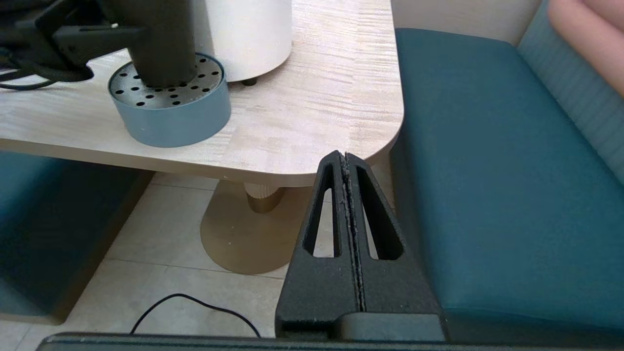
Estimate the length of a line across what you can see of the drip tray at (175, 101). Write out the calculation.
Actual size ≈ 11.5 cm
Opposite edges: (117, 110), (229, 93)
Apparent size = sqrt((229 - 117)^2 + (110 - 93)^2) = 113 px
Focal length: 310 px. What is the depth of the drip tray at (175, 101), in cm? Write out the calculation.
Distance = focal length * actual size / apparent size = 310 * 11.5 / 113 = 31.5 cm
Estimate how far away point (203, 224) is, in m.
1.101
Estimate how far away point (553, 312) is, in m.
0.540
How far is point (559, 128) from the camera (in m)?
0.888
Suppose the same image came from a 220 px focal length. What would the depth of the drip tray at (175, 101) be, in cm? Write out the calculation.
Distance = focal length * actual size / apparent size = 220 * 11.5 / 113 = 22.4 cm
